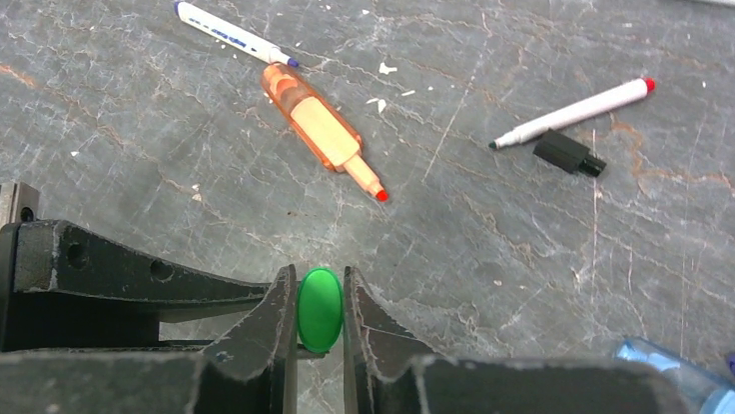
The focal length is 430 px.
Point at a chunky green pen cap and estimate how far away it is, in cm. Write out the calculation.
Pixel: (319, 293)
Opposite edges: (320, 268), (320, 352)
Size in the image = 352 − 268 = 84 px
True size ≈ 2.9 cm
Depth = focal length × true size ÷ size in the image = 430 × 2.9 ÷ 84 = 14.8 cm
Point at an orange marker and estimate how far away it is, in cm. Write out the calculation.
Pixel: (328, 135)
Opposite edges: (310, 149), (342, 118)
Size in the image = √((342 − 310)² + (149 − 118)²) = 45 px
True size ≈ 2.6 cm
Depth = focal length × true size ÷ size in the image = 430 × 2.6 ÷ 45 = 24.8 cm
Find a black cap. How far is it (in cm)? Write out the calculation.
Pixel: (557, 150)
Opposite edges: (540, 141), (601, 171)
Size in the image = √((601 − 540)² + (171 − 141)²) = 68 px
True size ≈ 3.3 cm
Depth = focal length × true size ÷ size in the image = 430 × 3.3 ÷ 68 = 20.9 cm
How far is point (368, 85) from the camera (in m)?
0.27
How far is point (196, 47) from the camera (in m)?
0.31
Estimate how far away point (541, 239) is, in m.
0.22
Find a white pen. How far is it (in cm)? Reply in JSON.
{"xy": [263, 50], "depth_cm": 28.1}
